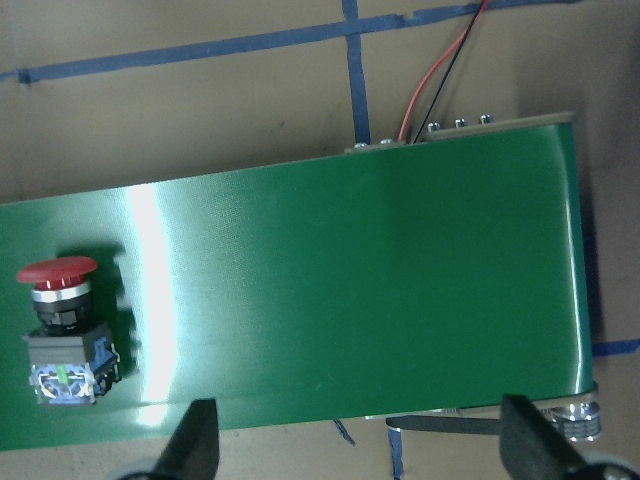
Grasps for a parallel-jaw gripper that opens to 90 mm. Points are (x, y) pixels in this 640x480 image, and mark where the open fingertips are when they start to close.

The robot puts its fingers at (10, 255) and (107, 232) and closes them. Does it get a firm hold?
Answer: No

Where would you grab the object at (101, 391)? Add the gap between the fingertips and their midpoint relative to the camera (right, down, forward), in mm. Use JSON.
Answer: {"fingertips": [[23, 333], [121, 324]], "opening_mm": 61, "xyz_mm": [-146, 52, 271]}

